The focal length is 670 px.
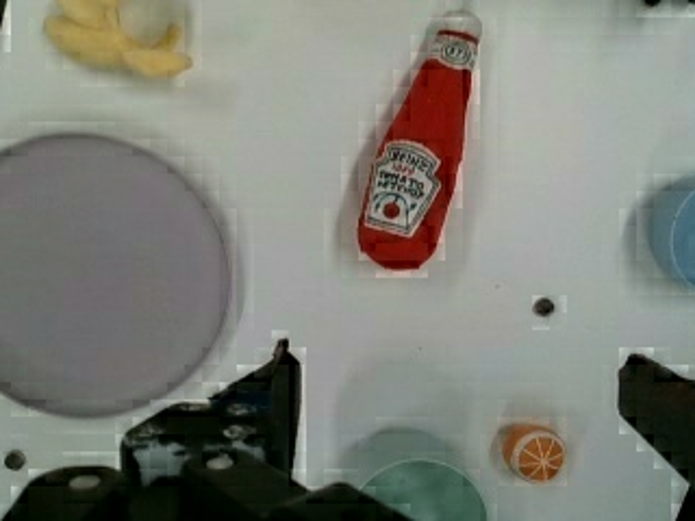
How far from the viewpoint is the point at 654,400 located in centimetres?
15.6

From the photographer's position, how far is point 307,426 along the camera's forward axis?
0.53 meters

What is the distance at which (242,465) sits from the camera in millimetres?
100

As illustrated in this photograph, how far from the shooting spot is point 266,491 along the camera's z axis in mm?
94

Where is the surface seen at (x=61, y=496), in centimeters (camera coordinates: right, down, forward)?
(-3.9, 3.2, 9.1)

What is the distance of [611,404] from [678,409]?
42.1cm

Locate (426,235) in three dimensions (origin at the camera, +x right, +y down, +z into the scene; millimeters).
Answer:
(57, -18, 480)

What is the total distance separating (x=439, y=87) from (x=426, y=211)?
0.299 ft

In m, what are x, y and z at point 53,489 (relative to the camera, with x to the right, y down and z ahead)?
(-0.041, 0.032, 0.093)

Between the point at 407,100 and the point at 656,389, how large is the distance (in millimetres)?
373

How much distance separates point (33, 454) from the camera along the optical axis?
1.665 feet

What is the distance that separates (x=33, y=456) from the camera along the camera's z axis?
507mm

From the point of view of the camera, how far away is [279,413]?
4.90 inches

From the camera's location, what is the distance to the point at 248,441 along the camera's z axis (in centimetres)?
11.0

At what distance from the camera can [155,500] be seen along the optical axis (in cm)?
9.9
